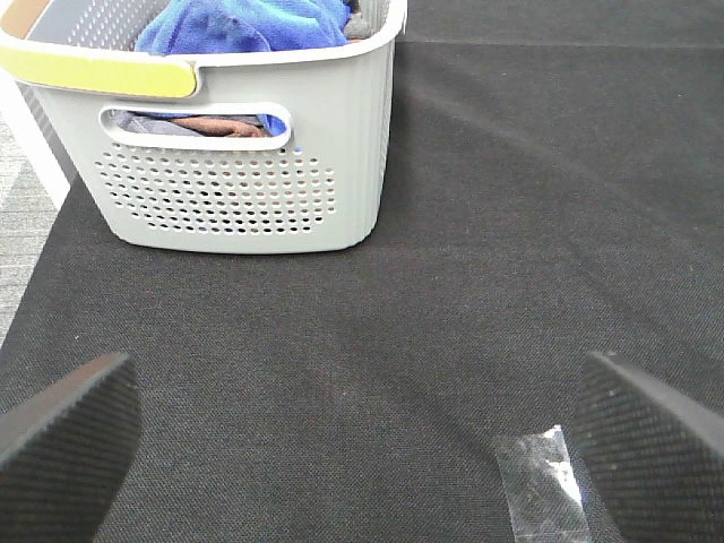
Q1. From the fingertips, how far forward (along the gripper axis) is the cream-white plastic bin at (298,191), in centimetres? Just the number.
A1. 28.8

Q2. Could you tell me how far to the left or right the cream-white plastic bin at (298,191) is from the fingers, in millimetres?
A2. left: 40

